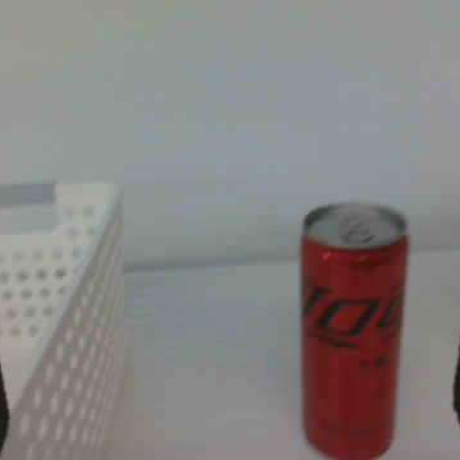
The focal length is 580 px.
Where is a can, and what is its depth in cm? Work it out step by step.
Position in the image: (350, 329)
Edge pixels: (302, 330), (401, 330)
Apparent size = 401 − 302 = 99 px
Real size ≈ 5.3 cm
Distance = focal length × real size / apparent size = 580 × 5.3 / 99 = 31.1 cm
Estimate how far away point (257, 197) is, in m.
0.60
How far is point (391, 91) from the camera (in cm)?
54.9
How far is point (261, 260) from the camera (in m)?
0.63
